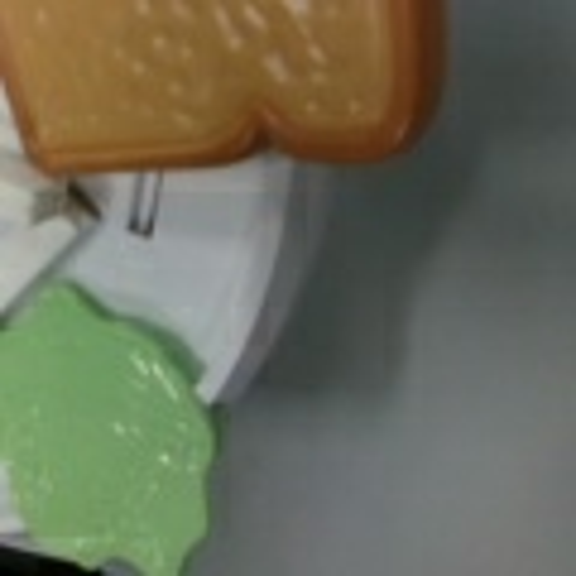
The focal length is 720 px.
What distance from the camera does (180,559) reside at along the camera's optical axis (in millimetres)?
173

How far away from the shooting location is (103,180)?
0.154m

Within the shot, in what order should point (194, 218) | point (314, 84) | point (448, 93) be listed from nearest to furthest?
point (314, 84) → point (194, 218) → point (448, 93)

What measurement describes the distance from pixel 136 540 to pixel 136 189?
8.5 cm

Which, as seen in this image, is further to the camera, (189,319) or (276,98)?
(189,319)

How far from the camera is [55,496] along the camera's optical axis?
185mm

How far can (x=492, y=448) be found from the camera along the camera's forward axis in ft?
0.714

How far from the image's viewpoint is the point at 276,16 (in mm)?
106

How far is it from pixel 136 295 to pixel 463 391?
105 millimetres

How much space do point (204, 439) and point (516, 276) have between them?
0.108 meters

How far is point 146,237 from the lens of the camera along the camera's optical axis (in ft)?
0.515

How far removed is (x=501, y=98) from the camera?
203 mm

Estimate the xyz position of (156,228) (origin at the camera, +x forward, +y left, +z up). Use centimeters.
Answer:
(15.5, 3.3, 1.8)

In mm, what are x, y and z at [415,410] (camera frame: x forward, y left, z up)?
(223, -32, -31)

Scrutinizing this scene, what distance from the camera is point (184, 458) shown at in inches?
6.48

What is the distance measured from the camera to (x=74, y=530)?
0.608 feet

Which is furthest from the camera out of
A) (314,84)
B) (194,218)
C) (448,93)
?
(448,93)

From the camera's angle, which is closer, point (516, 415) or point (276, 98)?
point (276, 98)

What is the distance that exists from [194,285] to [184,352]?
0.017 meters

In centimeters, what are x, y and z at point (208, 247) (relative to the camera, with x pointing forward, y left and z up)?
(15.2, 2.2, 1.3)

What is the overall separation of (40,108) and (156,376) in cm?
6.0

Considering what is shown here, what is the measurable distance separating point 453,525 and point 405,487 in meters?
0.018
